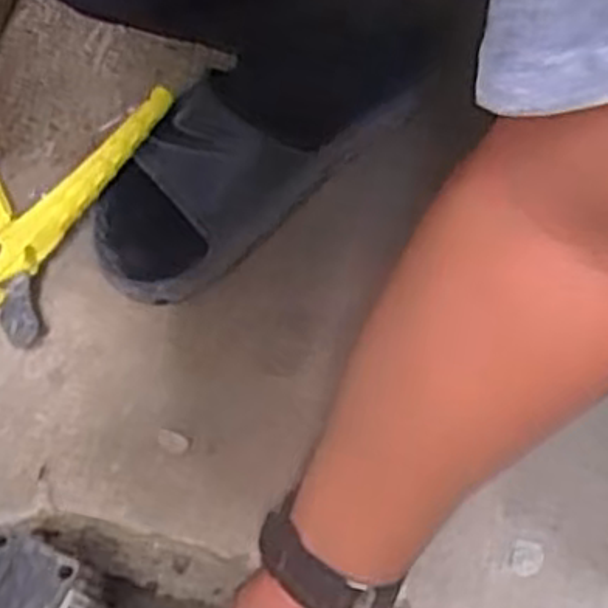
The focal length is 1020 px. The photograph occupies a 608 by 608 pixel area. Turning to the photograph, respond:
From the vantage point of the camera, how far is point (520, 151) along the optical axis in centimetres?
34.7

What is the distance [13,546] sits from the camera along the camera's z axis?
465 mm

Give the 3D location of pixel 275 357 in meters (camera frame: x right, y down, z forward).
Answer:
(-0.017, 0.031, 0.609)

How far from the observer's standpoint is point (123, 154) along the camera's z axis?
2.060 ft

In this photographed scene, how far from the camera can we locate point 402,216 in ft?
2.16

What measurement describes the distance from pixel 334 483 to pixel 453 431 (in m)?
0.07

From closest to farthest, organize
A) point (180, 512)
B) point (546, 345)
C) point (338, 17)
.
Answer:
point (546, 345), point (180, 512), point (338, 17)

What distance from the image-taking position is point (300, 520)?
1.617ft

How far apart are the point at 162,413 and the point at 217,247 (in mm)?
104

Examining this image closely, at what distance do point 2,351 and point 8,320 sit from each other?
0.095ft

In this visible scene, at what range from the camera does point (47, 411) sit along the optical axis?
610mm

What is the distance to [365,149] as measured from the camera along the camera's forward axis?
26.28 inches

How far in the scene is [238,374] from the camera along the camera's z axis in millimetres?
605

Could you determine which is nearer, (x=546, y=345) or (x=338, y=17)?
(x=546, y=345)

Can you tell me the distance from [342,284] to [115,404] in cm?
15.2

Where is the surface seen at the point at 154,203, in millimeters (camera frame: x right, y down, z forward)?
(-91, -62, 629)

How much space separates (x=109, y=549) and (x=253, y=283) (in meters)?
0.17

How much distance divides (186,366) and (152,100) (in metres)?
0.17

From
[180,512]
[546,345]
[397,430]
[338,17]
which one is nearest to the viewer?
[546,345]

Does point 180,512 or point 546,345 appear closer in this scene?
point 546,345

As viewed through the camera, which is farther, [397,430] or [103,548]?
[103,548]

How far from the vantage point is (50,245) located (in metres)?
0.63

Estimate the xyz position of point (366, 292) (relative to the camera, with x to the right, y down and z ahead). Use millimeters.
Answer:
(39, -8, 627)
